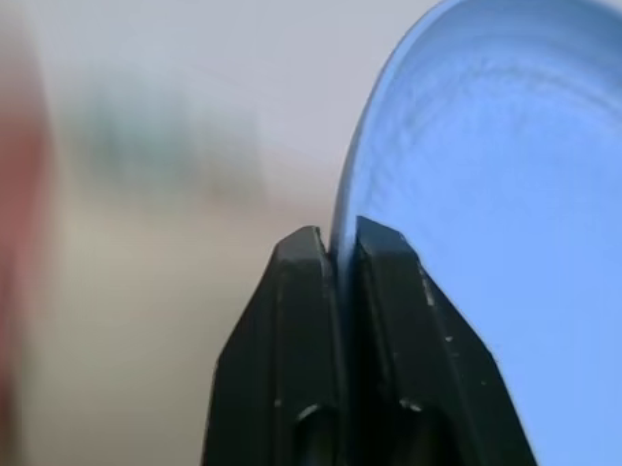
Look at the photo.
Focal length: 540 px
Operator: What is the true 3D distance from the spot at pixel 491,248 to the blue plate at 559,264 (cm)?
Robot: 2.5
Operator: Is the spot at pixel 617,157 set back farther from the camera than the blue plate at 559,264? (yes/no)
Robot: yes
Operator: The spot at pixel 401,112 — depth (cm)?
Robot: 13.3
Operator: Please report the distance between the lens and the spot at pixel 451,223. (Unit: cm)
Robot: 13.5
Operator: In terms of distance from the camera, by what margin does the spot at pixel 491,248 exceed the spot at pixel 269,319 (cm)?
Robot: 6.7
Operator: Using depth, how far is the spot at pixel 617,157 from the spot at pixel 451,223 (cm)?
Robot: 8.2
Operator: distance camera the spot at pixel 603,383
(Unit: cm)
Robot: 14.4
